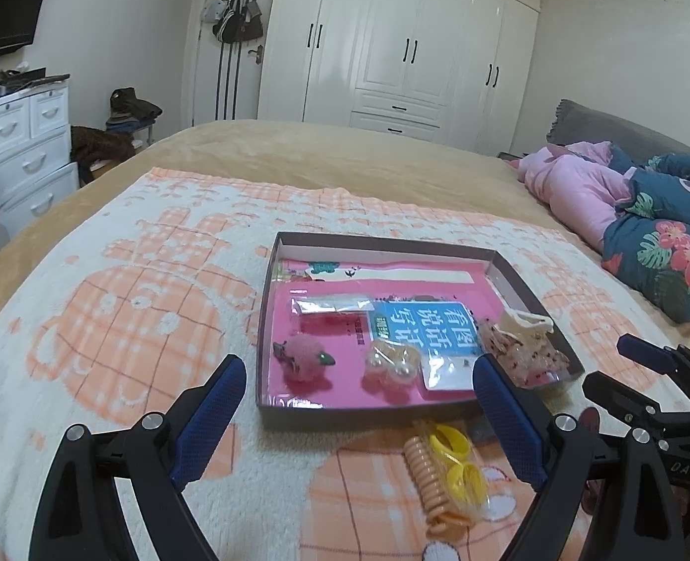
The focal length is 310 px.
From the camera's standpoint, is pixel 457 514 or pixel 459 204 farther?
pixel 459 204

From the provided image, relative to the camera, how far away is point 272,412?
18.1 centimetres

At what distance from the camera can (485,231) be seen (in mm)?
558

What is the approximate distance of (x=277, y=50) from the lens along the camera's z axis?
1.95m

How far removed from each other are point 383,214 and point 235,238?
9.98 inches

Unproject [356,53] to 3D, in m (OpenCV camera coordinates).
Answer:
(0.071, -1.851, 2.009)

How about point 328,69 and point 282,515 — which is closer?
point 282,515

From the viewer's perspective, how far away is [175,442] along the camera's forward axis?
64 millimetres

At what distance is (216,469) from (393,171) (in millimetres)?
819

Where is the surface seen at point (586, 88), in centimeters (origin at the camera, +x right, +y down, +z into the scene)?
(177.7, -142.9, 138.6)

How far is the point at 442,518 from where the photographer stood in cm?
14.0

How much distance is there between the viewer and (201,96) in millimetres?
2523

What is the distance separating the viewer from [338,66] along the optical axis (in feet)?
6.79

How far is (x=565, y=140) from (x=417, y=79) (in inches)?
52.24

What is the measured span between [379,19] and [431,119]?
1022mm

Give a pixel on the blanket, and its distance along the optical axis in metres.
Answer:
[125, 310], 0.253 metres

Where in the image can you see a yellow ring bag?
[458, 464]

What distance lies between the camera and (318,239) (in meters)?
0.36

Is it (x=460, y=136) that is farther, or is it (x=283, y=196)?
(x=460, y=136)
